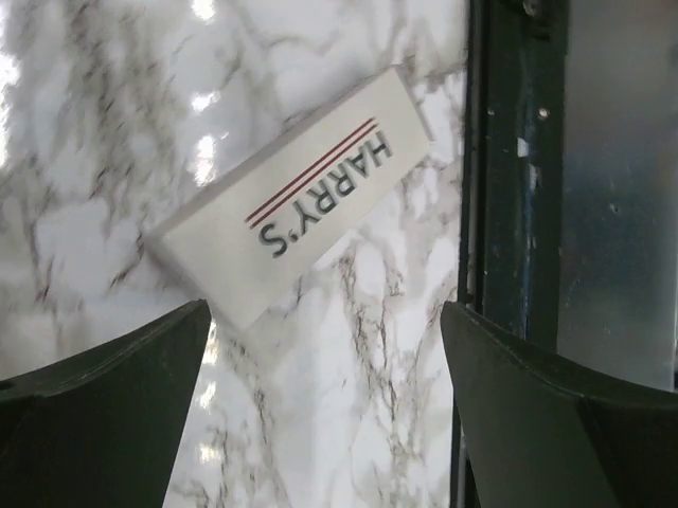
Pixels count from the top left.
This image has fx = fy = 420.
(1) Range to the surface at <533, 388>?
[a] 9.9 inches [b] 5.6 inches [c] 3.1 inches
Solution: [c] 3.1 inches
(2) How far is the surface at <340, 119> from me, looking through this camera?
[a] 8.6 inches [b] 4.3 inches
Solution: [a] 8.6 inches
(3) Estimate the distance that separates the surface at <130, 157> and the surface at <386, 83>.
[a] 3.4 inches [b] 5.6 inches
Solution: [b] 5.6 inches
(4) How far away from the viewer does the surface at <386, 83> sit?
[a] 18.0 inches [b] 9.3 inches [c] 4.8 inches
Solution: [b] 9.3 inches
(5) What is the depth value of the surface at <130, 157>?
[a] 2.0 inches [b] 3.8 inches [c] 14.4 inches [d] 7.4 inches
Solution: [d] 7.4 inches
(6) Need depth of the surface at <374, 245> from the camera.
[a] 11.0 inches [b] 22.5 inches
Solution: [a] 11.0 inches
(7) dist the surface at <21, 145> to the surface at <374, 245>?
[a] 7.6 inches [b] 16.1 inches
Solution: [a] 7.6 inches
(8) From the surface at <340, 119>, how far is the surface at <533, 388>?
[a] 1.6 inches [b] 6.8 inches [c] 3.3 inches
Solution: [b] 6.8 inches
